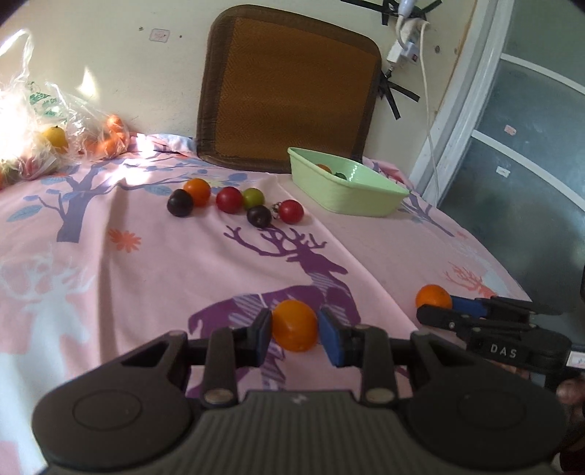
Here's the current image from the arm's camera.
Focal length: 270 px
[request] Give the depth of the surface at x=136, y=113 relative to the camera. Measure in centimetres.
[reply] Approximately 37.6 cm.
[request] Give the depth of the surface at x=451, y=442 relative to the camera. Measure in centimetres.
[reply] Approximately 3.9 cm.
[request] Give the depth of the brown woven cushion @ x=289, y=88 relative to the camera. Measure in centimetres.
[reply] Approximately 45.4 cm.
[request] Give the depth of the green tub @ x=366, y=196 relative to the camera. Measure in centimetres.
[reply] Approximately 36.4 cm.
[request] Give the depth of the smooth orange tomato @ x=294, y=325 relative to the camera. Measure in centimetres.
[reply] Approximately 13.9 cm.
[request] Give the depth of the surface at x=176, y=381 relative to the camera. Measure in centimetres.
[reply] Approximately 7.1 cm.
